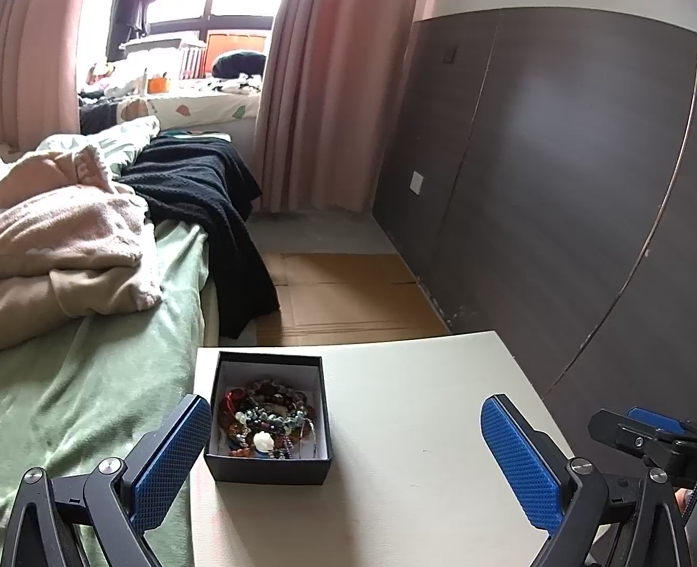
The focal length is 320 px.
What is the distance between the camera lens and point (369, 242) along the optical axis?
1599 mm

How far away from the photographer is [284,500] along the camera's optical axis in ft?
0.774

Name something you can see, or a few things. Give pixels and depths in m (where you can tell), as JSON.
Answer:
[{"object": "bed", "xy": [53, 383]}, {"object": "black jewelry box", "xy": [268, 464], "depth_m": 0.217}, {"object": "white tabletop", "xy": [394, 514], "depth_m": 0.239}]

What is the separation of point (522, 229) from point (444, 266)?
414 millimetres

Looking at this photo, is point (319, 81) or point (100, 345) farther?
point (319, 81)

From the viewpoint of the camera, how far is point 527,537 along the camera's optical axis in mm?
215

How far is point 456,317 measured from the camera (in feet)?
3.665

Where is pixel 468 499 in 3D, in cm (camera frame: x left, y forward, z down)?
(-12.3, 25.6, 21.5)

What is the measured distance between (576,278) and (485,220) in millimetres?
391

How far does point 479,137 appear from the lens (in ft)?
3.135

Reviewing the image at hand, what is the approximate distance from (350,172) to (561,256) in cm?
118.2

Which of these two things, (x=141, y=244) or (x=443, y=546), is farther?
(x=141, y=244)

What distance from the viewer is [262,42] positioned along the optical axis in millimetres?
1731

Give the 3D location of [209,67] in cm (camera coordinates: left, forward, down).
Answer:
(94.3, 171.5, -150.7)

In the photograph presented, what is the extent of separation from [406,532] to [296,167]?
1.537 metres

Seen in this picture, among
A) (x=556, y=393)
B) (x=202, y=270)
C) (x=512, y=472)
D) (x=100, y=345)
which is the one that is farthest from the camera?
(x=556, y=393)

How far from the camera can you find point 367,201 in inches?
70.32

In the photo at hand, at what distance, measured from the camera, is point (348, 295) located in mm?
1234
